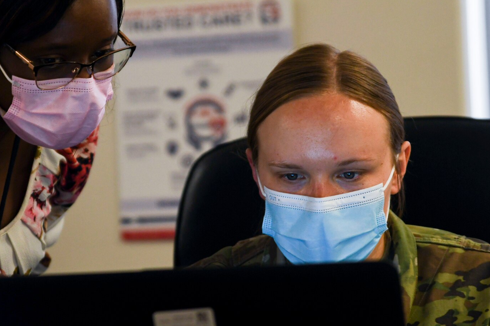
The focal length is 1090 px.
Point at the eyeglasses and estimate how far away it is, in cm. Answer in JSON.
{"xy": [74, 69], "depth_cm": 110.8}
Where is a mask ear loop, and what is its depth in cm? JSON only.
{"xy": [389, 182], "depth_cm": 114.4}
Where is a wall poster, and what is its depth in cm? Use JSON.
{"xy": [187, 95], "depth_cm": 193.2}
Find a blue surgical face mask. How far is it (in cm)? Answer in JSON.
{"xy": [325, 224], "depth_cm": 111.3}
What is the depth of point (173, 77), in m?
1.937
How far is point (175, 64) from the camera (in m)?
1.938
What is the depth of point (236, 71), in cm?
191.6
